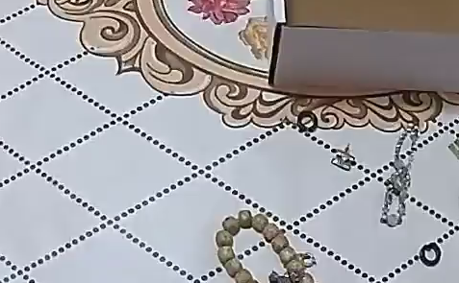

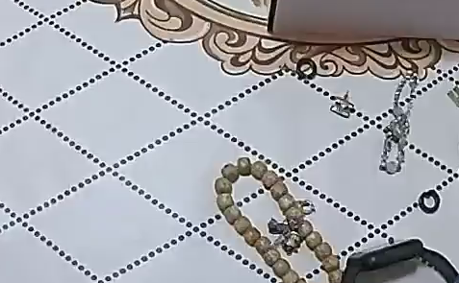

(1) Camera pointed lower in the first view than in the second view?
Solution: No
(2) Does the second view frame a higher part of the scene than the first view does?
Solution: No
